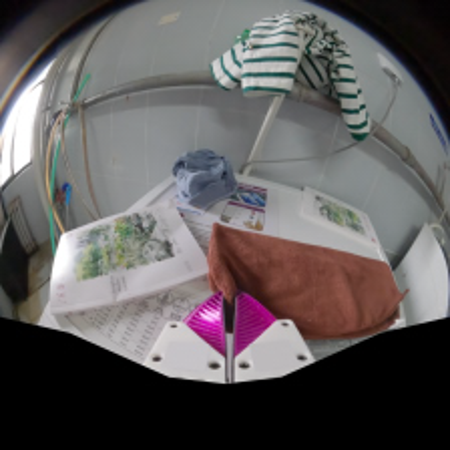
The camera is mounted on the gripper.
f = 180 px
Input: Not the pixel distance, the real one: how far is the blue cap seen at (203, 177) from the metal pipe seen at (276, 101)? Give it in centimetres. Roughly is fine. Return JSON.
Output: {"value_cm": 23}
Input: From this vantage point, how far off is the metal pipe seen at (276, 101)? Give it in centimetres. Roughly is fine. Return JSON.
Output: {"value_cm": 29}
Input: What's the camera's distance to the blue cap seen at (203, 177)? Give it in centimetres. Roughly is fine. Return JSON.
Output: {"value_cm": 35}
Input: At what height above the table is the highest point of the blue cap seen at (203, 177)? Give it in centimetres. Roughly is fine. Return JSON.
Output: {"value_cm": 6}
